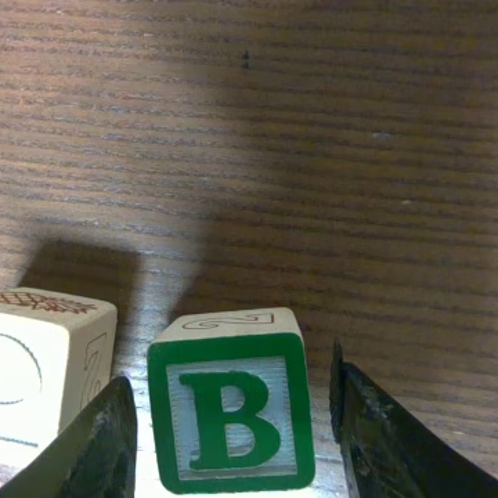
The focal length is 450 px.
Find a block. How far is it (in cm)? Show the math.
Location: (224, 357)
Opposite edges: (150, 409), (309, 396)
Size in the image = sqrt((309 - 150)**2 + (409 - 396)**2) = 160 px
Physical size ~ 2.9 cm
Depth = focal length * physical size / size in the image = 450 * 2.9 / 160 = 8.2 cm
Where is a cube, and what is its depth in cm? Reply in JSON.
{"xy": [22, 340], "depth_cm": 8.9}
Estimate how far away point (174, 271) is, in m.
0.115
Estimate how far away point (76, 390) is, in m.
0.094
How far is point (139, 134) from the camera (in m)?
0.115
